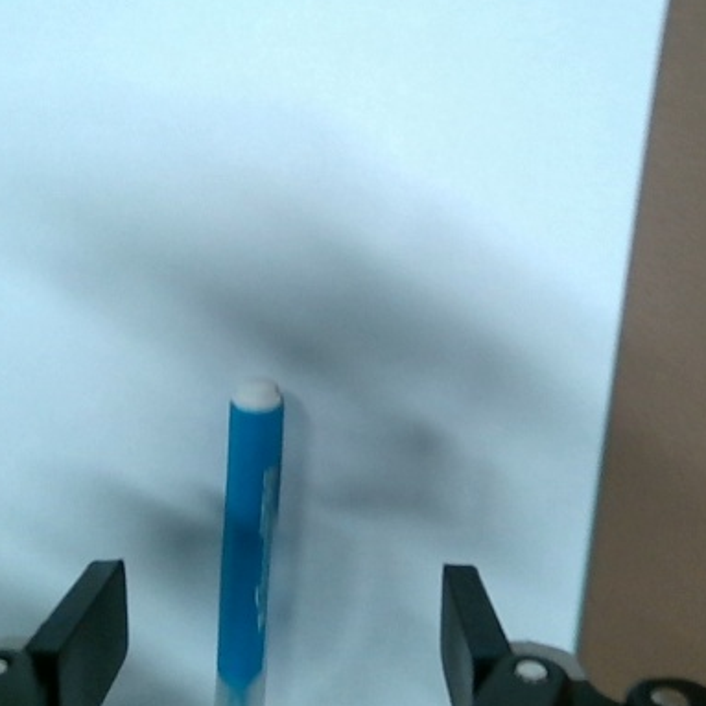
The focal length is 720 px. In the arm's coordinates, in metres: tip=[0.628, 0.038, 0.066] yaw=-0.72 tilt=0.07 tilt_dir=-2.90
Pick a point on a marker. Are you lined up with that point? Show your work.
Marker: pixel (247, 555)
Going straight down, the gripper lands at: (307, 490)
Gap right in the image ≈ -0.018 m
Gap up in the image ≈ -0.017 m
Image right, in the arm's axes = (cos(yaw), sin(yaw)) = (cos(-0.72), sin(-0.72)) = (0.752, -0.659)
Image up, in the arm's axes = (-sin(yaw), cos(yaw)) = (0.659, 0.752)
Move = gap right * image right + gap up * image up = -0.018 * (0.752, -0.659) + (-0.017) * (0.659, 0.752) = (-0.025, -0.001) m
Target = tip + move = (0.628, 0.038) + (-0.025, -0.001) = (0.603, 0.037) m
Distance to move = sqrt((-0.025)^2 + (-0.001)^2) = 0.025 m
Lined up (within 0.02 m)? 0.025 >= 0.02, so no
